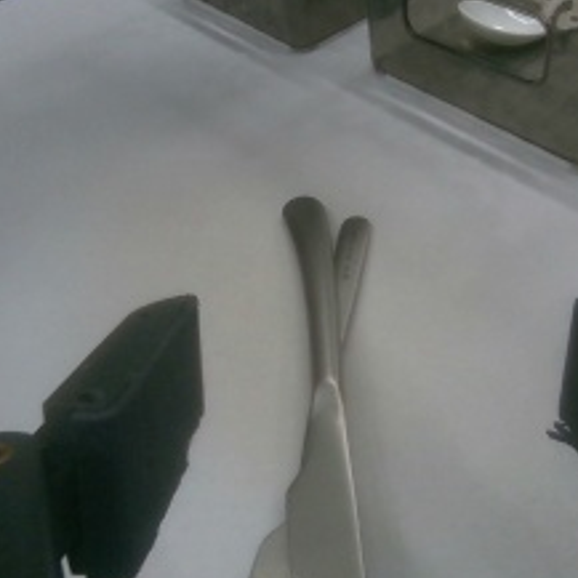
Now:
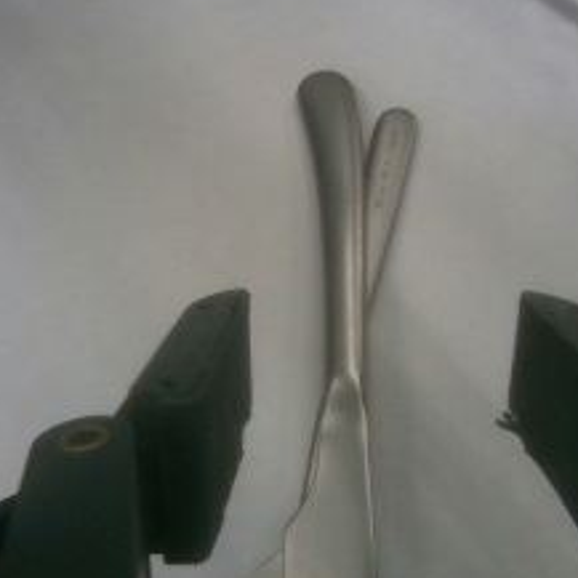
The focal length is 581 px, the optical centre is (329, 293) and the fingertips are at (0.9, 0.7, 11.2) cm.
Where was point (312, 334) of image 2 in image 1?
[300, 366]
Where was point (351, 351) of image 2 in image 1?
[329, 365]
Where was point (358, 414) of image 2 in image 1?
[338, 406]
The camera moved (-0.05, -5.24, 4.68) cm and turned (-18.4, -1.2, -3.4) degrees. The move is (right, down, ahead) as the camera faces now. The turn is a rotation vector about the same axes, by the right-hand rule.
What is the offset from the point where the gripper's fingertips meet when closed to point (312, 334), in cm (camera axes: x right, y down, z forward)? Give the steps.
In image 1: (300, 366)
Lens distortion: small
Without the rotation = (300, 366) rotated by (18.4, 1.2, 3.4) degrees = (313, 176)
Shift in y = 176 - 334 = -158 px
Pixels from centre = 176 - 293 = -117 px
Depth = (focal length × move down - pixels from centre × move ahead) / shift = (581 × (-5.24) - (-117) × 4.68) / (-158) = (-3044.44 - (-547.56)) / (-158) = -2496.88 / (-158) = 15.8 cm
Right of the camera = (x - centre x) × depth / focal length = (312 - 329) × 15.8 / 581 = -0.5 cm
Down from the camera = (y - centre y) × depth / focal length = (334 - 293) × 15.8 / 581 = 1.1 cm
Offset = (right, down, depth) - fingertips = (-0.5, 1.1, 15.8) - (0.9, 0.7, 11.2) = (-1.4, 0.4, 4.6) cm
Between the fingers? no
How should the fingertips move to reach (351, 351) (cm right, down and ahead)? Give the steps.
In image 1: (329, 365)
Lens distortion: small
Without the rotation = (329, 365) rotated by (18.4, 1.2, 3.4) degrees = (343, 177)
Shift in y = 177 - 351 = -174 px
Pixels from centre = 177 - 293 = -116 px
Depth = (focal length × move down - pixels from centre × move ahead) / shift = (581 × (-5.24) - (-116) × 4.68) / (-174) = (-3044.44 - (-542.88)) / (-174) = -2501.56 / (-174) = 14.4 cm
Right of the camera = (x - centre x) × depth / focal length = (351 - 329) × 14.4 / 581 = 0.5 cm
Down from the camera = (y - centre y) × depth / focal length = (351 - 293) × 14.4 / 581 = 1.4 cm
Offset = (right, down, depth) - fingertips = (0.5, 1.4, 14.4) - (0.9, 0.7, 11.2) = (-0.4, 0.7, 3.2) cm
Between the fingers? no
